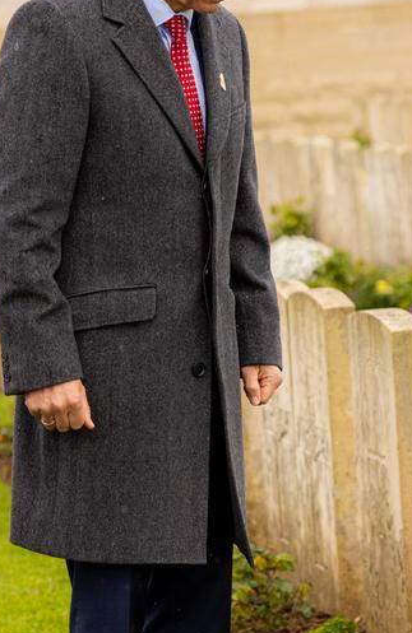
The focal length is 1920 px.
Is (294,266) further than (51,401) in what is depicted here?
Yes

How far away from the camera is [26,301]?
3737 mm

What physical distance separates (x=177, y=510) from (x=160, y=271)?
0.48 m

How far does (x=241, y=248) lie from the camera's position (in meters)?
4.23

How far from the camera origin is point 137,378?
3.86 meters

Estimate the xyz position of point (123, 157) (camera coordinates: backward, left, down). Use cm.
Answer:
(-386, 17, -32)

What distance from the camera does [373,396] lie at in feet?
17.1

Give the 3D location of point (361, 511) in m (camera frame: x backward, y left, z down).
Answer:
(-5.38, -0.44, 0.55)

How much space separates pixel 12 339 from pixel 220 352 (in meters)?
0.45

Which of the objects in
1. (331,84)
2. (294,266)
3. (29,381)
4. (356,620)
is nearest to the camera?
(29,381)

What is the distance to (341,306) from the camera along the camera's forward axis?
18.1 feet

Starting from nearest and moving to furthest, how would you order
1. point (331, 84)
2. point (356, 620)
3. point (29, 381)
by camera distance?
1. point (29, 381)
2. point (356, 620)
3. point (331, 84)

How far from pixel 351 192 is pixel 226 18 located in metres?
7.52

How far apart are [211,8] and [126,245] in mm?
532

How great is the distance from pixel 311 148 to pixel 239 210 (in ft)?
26.2

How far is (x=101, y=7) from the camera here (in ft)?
12.7

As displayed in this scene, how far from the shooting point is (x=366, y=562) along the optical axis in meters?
5.36

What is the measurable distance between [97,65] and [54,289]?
0.46 meters

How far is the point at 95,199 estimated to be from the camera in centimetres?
385

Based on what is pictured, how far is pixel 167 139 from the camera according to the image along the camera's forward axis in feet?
12.8

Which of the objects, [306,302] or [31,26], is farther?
[306,302]

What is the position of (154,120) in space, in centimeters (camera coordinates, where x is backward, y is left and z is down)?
(-388, 10, -40)

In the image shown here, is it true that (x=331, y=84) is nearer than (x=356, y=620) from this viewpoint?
No
